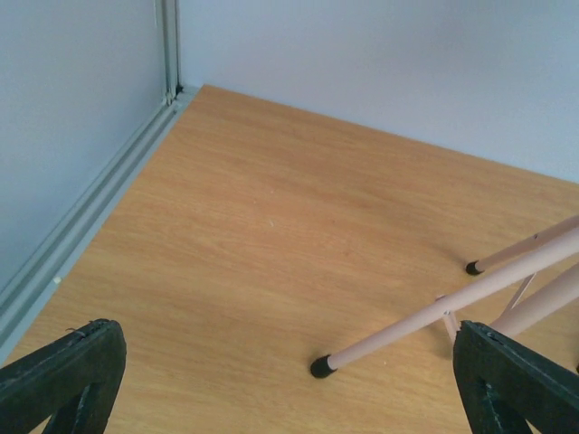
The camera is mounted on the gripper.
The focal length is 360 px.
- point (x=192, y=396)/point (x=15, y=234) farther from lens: point (x=15, y=234)
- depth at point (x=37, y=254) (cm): 40.9
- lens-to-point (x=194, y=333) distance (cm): 36.8
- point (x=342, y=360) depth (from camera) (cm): 33.1
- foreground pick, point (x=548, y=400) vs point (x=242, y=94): point (x=548, y=400)
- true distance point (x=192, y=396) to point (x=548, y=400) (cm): 32.9
